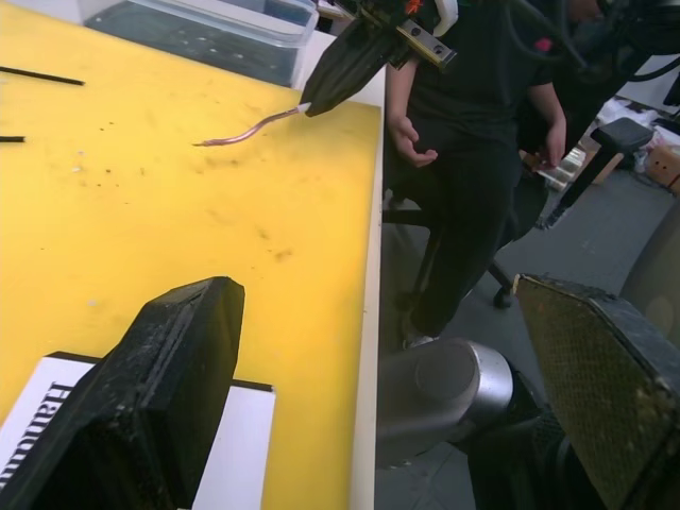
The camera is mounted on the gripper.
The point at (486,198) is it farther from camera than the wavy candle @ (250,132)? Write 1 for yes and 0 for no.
1

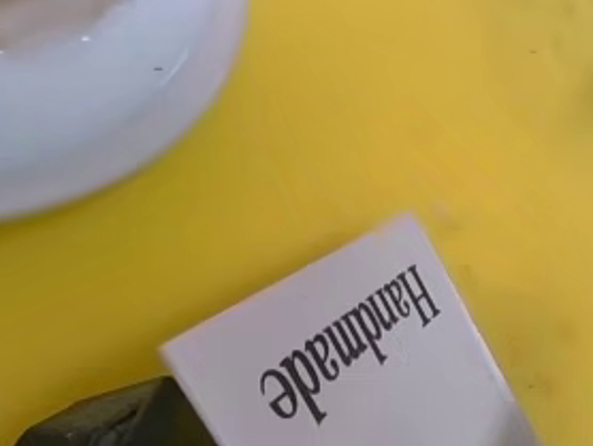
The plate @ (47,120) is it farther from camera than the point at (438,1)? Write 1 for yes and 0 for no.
0

